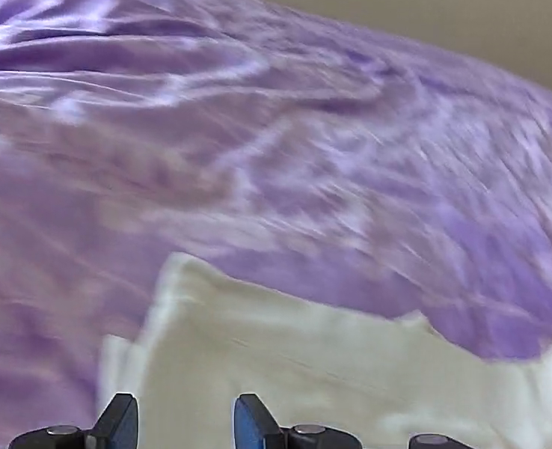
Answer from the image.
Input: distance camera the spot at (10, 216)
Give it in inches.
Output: 12.4 in
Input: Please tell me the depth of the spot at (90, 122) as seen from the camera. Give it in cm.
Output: 41.6 cm
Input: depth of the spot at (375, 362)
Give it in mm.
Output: 343 mm
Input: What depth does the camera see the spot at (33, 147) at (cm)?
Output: 37.3 cm
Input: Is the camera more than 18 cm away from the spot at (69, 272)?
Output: yep
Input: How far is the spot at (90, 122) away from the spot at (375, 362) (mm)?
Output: 276 mm
